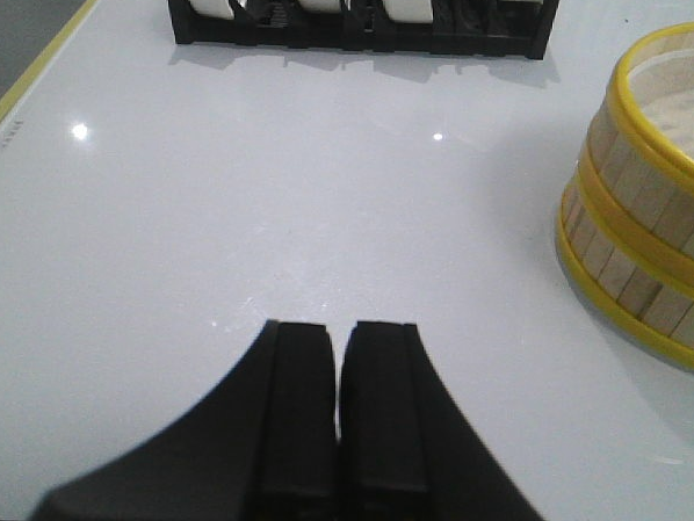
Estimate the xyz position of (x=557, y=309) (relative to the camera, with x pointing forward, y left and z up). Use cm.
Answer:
(39.1, -14.3, -3.3)

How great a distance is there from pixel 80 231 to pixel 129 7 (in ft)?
1.230

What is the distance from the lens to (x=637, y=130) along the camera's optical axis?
1.034ft

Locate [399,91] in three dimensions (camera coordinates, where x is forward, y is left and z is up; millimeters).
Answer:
(563, -53, 169)

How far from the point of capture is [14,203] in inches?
17.68

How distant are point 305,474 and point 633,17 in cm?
75.3

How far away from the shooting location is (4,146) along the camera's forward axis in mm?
496

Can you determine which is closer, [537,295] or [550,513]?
[550,513]

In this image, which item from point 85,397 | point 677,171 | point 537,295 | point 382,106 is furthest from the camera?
point 382,106

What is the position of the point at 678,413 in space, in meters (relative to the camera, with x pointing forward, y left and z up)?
(0.343, -0.194, -0.089)

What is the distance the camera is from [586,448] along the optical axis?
0.329 metres

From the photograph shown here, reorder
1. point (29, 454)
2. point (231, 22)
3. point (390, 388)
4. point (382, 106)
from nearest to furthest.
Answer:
point (390, 388)
point (29, 454)
point (382, 106)
point (231, 22)

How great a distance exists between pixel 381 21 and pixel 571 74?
206 mm

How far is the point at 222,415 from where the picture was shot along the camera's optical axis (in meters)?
0.082

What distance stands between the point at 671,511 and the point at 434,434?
29.3 centimetres

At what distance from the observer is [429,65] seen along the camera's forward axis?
59.6 cm

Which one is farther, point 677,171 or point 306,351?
point 677,171

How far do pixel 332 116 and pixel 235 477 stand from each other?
1.604 ft

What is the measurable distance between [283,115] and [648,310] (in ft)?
1.130

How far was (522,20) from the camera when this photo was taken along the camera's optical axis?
0.597 metres

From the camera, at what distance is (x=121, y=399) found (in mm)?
342

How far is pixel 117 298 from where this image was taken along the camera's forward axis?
39.0cm

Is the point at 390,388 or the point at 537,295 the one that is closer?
the point at 390,388
